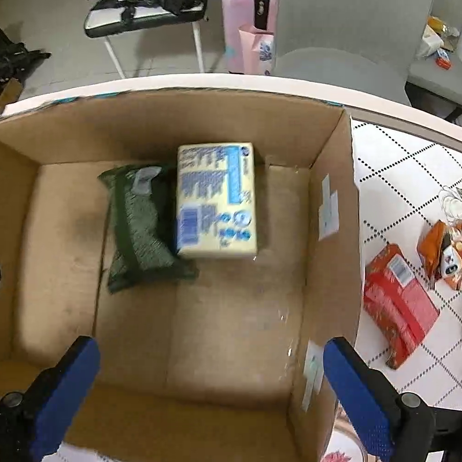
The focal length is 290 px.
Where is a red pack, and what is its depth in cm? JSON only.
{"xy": [399, 304], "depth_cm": 21.4}
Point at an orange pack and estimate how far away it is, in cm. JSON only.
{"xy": [443, 253], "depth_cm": 19.8}
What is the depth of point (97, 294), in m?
0.265
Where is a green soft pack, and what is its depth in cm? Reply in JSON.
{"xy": [139, 228], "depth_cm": 22.2}
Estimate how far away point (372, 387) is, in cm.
7.3
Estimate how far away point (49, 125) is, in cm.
20.0
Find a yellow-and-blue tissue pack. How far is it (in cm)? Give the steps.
Pixel: (216, 200)
Edges: (176, 201), (255, 199)
Span in pixels = √((255 - 176)² + (201 - 199)²) = 79 px
Actual span ≈ 6.0 cm
Distance = focal length · actual span / span in pixels = 290 · 6.0 / 79 = 22.0 cm
